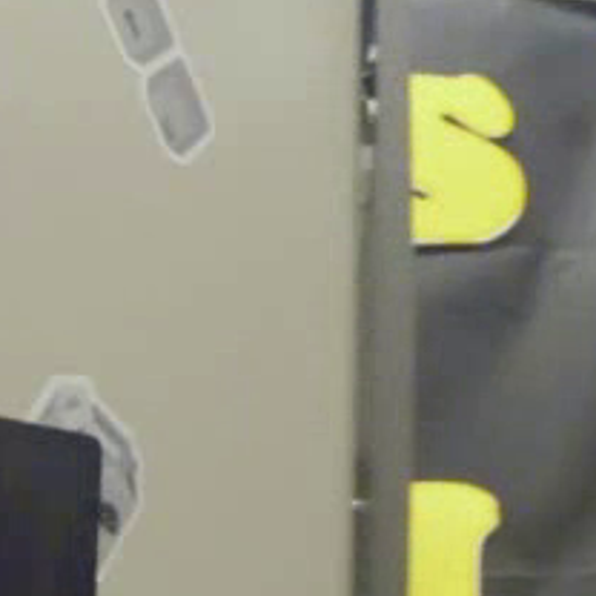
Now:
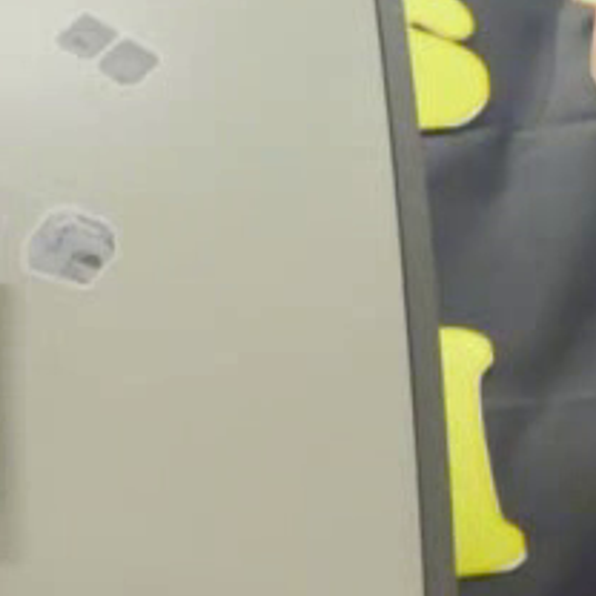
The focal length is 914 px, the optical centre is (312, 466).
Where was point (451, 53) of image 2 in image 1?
[484, 153]
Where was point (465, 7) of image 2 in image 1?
[505, 98]
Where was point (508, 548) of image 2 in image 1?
out of view
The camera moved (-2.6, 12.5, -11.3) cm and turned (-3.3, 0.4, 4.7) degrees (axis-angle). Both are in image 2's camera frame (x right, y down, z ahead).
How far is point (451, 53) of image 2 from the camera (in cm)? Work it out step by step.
Same point in image 1: (484, 153)
Lens distortion: too large to triangulate
Depth ≈ 103.7 cm
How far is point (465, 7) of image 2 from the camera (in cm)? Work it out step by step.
Same point in image 1: (505, 98)
Lens distortion: too large to triangulate
Depth ≈ 105.1 cm
